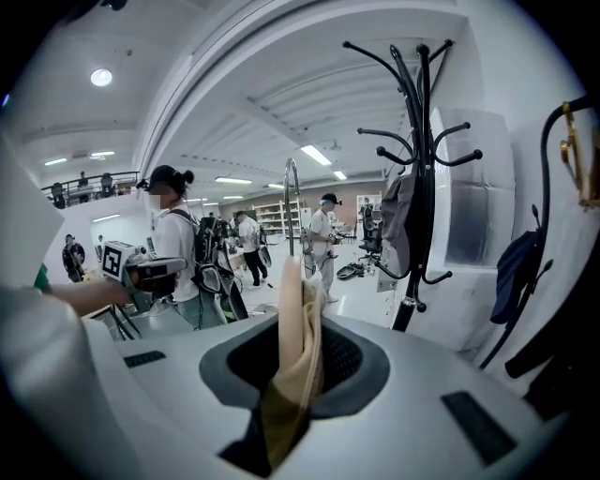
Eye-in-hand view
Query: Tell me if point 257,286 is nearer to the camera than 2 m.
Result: no
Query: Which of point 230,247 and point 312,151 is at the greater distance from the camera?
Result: point 230,247
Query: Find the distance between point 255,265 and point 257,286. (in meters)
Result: 0.47 m
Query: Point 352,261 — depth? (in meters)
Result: 3.70 m
